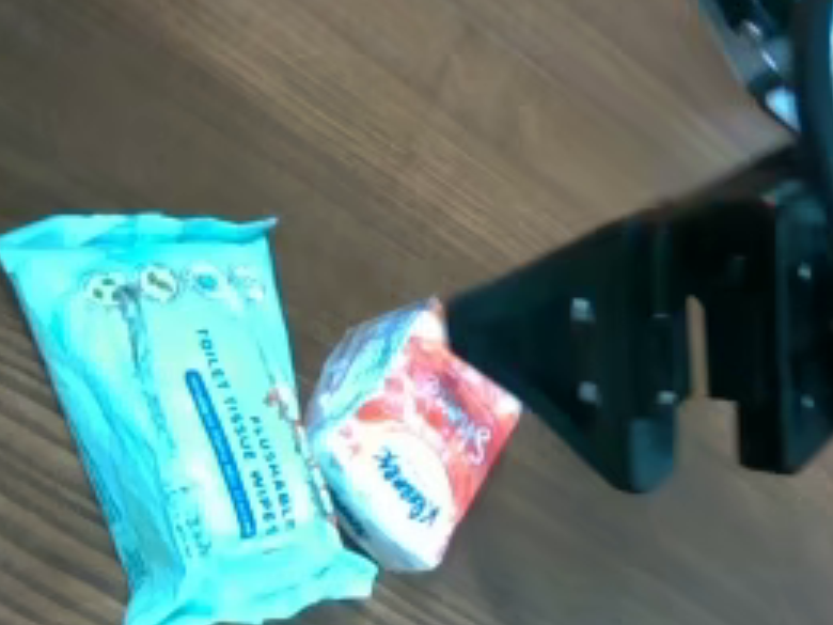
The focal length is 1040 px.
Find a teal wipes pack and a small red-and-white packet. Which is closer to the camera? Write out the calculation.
Teal wipes pack: at (148, 293), depth ≈ 28.4 cm
Small red-and-white packet: at (411, 415), depth ≈ 31.4 cm
Depths: 28.4 < 31.4
Answer: teal wipes pack
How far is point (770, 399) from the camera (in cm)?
23.9
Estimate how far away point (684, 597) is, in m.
0.405
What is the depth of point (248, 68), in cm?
35.8
